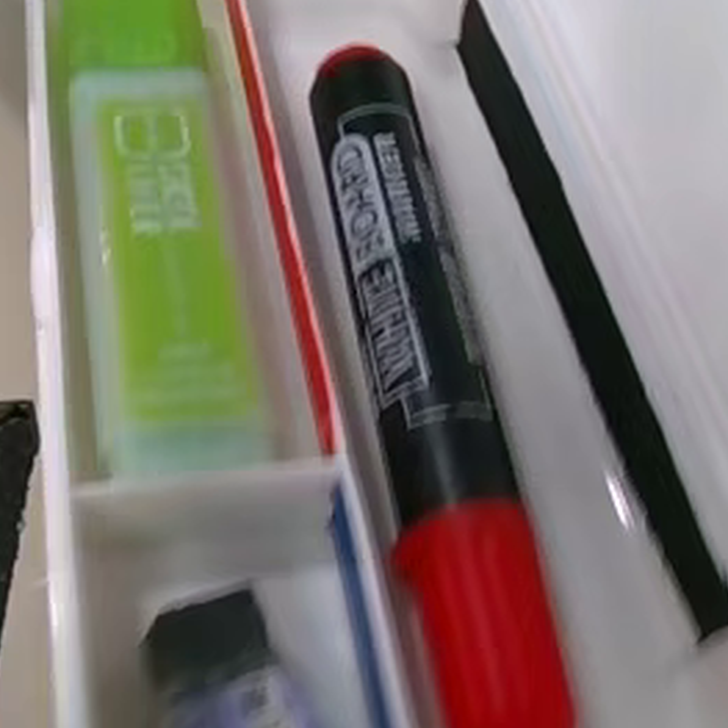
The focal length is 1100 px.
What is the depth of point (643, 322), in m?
0.17
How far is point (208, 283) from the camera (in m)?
0.16
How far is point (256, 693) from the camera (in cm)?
13.4
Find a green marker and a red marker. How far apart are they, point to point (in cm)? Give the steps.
Green marker: pixel (173, 352), depth ~ 15.5 cm
Red marker: pixel (466, 546), depth ~ 14.8 cm
Gap across the image ~ 4.8 cm
Depth gap = 15.5 - 14.8 = 0.7 cm
Straight-line distance = sqrt(gap across the image**2 + depth gap**2) = sqrt(4.8**2 + 0.7**2) = 4.9 cm
